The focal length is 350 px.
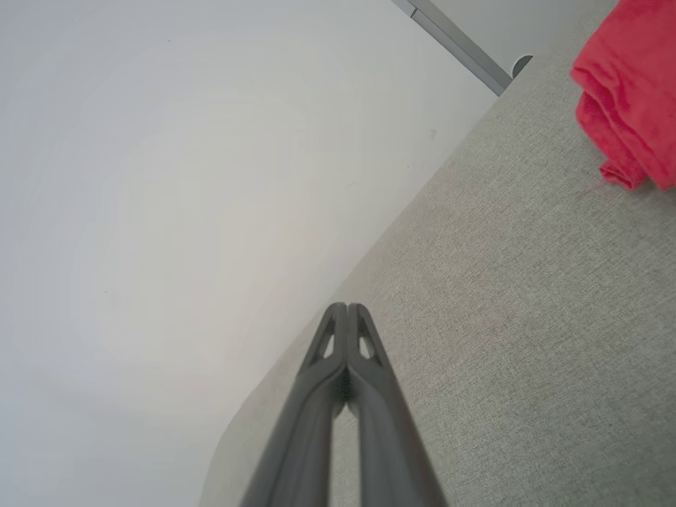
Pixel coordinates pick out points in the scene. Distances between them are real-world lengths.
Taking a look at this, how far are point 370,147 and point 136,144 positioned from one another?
377mm

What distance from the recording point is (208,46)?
0.516 metres

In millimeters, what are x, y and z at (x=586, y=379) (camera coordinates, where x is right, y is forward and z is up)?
(112, 153, -57)

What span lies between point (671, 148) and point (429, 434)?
190 mm

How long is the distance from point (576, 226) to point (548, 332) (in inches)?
2.46

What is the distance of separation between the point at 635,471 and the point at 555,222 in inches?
5.05

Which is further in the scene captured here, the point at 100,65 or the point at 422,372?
the point at 100,65

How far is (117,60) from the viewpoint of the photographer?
0.504m

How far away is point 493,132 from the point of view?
32.0 cm

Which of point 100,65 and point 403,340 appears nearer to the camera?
point 403,340

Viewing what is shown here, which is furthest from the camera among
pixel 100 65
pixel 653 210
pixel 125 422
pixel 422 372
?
pixel 125 422

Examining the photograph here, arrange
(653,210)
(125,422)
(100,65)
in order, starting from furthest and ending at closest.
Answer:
1. (125,422)
2. (100,65)
3. (653,210)

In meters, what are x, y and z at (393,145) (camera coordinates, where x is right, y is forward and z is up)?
(0.095, 0.591, 0.183)

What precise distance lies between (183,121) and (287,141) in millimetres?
167

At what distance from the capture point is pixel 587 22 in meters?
0.278

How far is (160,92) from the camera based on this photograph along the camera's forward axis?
538mm

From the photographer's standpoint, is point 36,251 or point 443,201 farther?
point 36,251

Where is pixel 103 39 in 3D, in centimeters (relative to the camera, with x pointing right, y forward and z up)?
(-33.2, 48.4, 30.4)

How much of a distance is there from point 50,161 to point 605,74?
694 mm

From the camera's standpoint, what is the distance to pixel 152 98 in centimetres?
53.7

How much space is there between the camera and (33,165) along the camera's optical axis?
0.538m

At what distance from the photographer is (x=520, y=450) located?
164 mm

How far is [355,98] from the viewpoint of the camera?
556mm
